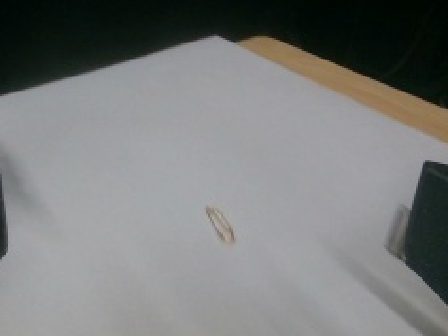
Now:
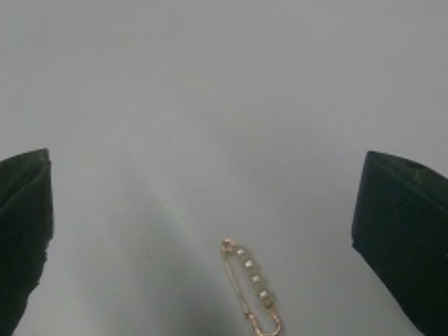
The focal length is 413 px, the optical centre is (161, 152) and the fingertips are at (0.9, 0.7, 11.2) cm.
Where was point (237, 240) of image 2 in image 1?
[216, 206]
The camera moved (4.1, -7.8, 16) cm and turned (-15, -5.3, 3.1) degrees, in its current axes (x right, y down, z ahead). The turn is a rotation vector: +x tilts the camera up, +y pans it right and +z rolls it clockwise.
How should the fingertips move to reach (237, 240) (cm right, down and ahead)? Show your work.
Same point in image 1: (216, 206)
Lens distortion: small
Corrected for the turn = (216, 206) rotated by (15, 5.3, -3.1) degrees = (256, 93)
Disparity in y = 93 - 240 = -147 px
Pixels from centre = 93 - 152 = -59 px
Depth = (focal length × move down - pixels from centre × move ahead) / disparity = (413 × (-7.8) - (-59) × 16) / (-147) = (-3221.4 - (-944)) / (-147) = -2277.4 / (-147) = 15.5 cm
Right of the camera = (x - centre x) × depth / focal length = (237 - 161) × 15.5 / 413 = 2.9 cm
Down from the camera = (y - centre y) × depth / focal length = (240 - 152) × 15.5 / 413 = 3.3 cm
From the fingertips = (right, down, depth) - fingertips = (2.9, 3.3, 15.5) - (0.9, 0.7, 11.2) = (2.0, 2.6, 4.3) cm
Is that point where the fingertips would close? no
